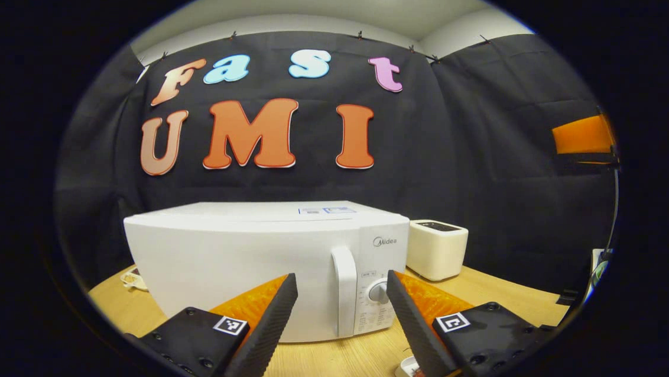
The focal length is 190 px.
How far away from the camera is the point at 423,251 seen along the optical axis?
455 mm

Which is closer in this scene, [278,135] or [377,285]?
[377,285]

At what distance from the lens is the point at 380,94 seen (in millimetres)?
769

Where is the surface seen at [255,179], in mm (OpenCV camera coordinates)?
(-298, -42, 670)

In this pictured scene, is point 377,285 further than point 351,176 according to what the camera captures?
No

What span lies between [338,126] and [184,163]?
66.4 cm

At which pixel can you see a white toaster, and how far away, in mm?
(436,248), 417 mm

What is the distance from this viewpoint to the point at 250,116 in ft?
2.131

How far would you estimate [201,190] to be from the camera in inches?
24.42

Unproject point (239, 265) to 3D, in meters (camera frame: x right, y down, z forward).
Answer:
(-0.101, 0.091, 0.167)

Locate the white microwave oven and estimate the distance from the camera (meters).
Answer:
(266, 263), 0.173 meters

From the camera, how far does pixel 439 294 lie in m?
0.092

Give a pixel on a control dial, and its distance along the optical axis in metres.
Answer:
(379,291), 0.199 metres

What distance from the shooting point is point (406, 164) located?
2.501ft

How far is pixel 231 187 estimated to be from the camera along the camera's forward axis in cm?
65.3

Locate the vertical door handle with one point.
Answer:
[345, 289]

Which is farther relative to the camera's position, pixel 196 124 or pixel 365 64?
pixel 365 64

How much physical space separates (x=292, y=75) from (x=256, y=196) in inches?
23.99

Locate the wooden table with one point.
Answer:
[341,370]

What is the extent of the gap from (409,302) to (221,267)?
0.610 feet

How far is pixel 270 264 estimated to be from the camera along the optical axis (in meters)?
0.174

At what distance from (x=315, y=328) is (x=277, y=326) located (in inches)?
6.18
